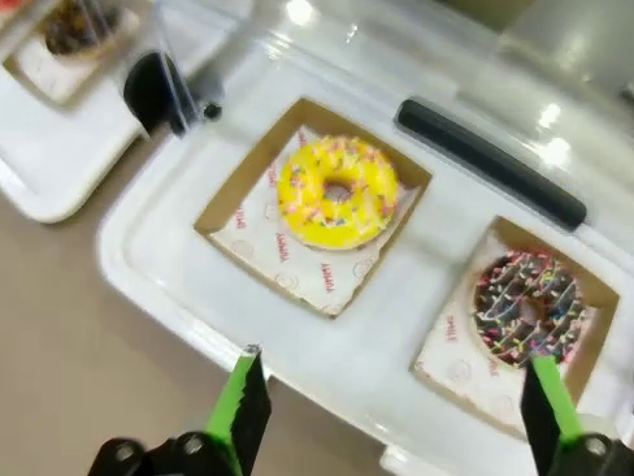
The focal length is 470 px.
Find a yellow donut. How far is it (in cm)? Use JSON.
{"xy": [344, 161], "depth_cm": 36.0}
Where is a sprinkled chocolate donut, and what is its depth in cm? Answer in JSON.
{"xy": [526, 314], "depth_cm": 33.5}
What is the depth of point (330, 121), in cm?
38.1
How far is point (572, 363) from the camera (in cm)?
35.8
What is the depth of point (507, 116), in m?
0.211
